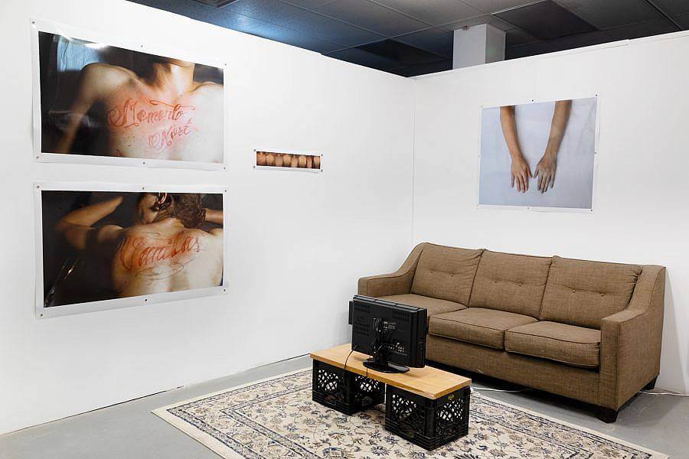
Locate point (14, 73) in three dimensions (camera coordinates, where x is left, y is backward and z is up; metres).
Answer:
(1.79, -3.09, 0.85)

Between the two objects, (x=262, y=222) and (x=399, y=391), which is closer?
(x=399, y=391)

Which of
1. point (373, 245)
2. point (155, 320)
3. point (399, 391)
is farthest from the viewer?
point (373, 245)

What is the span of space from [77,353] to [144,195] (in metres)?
1.04

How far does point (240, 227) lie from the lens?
4.20 m

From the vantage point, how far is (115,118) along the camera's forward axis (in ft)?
11.5

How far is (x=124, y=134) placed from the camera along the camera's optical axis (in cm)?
353

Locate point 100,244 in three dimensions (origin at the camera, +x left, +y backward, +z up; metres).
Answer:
(1.49, -3.47, -0.09)

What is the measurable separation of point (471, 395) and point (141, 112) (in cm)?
289

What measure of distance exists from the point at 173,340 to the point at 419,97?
327 cm

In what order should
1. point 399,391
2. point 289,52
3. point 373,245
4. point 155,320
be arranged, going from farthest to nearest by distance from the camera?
1. point 373,245
2. point 289,52
3. point 155,320
4. point 399,391

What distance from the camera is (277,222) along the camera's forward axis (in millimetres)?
4461

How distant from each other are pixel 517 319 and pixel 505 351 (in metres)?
0.37

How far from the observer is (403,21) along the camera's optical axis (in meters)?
5.53

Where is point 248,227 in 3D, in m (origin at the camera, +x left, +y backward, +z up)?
(0.72, -4.26, 0.01)

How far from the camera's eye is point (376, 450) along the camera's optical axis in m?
3.02

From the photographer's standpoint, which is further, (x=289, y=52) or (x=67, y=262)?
(x=289, y=52)

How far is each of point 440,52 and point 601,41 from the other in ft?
5.68

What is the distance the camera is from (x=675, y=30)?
5.72 metres

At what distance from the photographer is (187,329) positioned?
3943 mm

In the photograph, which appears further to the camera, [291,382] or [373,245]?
[373,245]

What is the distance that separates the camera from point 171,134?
12.3 feet

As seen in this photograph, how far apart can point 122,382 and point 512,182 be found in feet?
11.2
